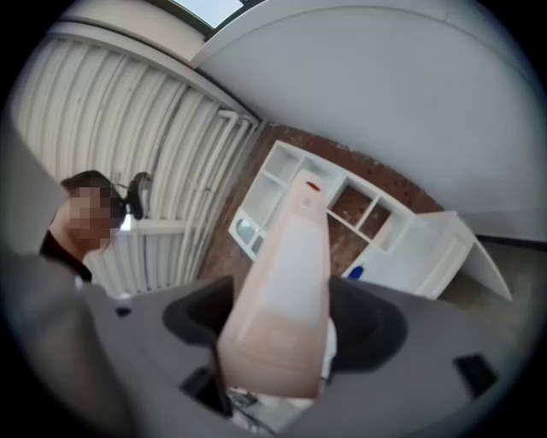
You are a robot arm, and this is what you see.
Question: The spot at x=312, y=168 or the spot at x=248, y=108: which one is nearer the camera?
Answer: the spot at x=312, y=168

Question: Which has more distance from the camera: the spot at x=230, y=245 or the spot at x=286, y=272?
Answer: the spot at x=230, y=245

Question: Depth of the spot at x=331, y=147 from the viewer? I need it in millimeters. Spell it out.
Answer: one thousand ninety-eight millimetres

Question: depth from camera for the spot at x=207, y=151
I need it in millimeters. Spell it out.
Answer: one thousand five hundred thirty millimetres

